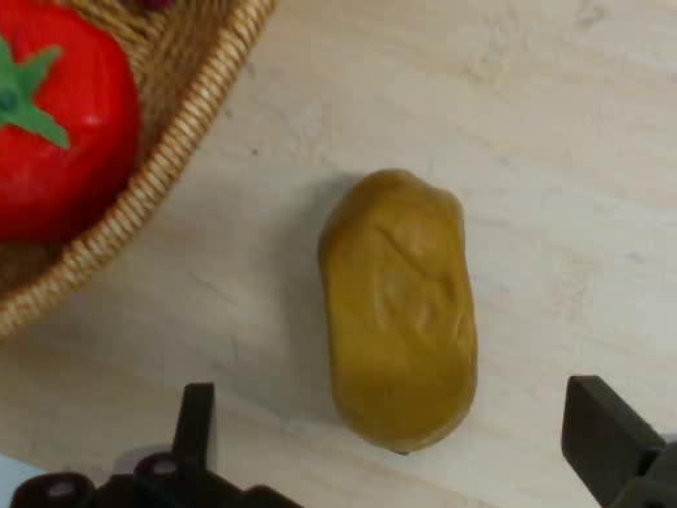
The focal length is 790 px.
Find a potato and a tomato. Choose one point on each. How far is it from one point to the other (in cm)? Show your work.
Potato: at (401, 310), depth ~ 23.9 cm
Tomato: at (4, 118), depth ~ 22.9 cm
Gap across the image ~ 12.9 cm
Depth gap = 23.9 - 22.9 = 1.0 cm
Distance = sqrt(gap across the image**2 + depth gap**2) = sqrt(12.9**2 + 1.0**2) = 12.9 cm
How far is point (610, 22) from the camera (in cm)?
28.8
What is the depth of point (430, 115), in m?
0.29
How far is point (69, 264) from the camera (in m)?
0.22
